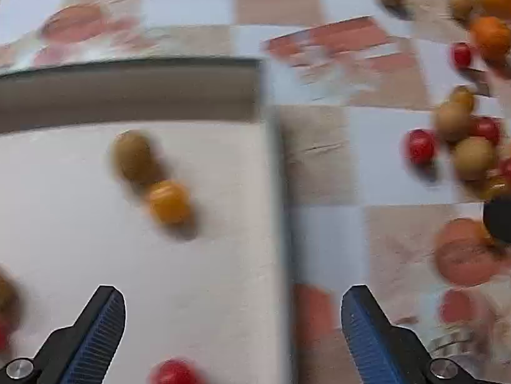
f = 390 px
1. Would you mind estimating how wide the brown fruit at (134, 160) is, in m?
0.020 m or so.
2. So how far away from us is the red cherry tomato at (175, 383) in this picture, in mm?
The depth is 147 mm.
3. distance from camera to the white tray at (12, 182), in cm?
That's 19.5 cm.
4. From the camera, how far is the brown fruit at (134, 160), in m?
It's about 0.180 m away.
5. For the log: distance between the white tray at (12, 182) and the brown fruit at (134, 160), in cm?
approx 8.1 cm
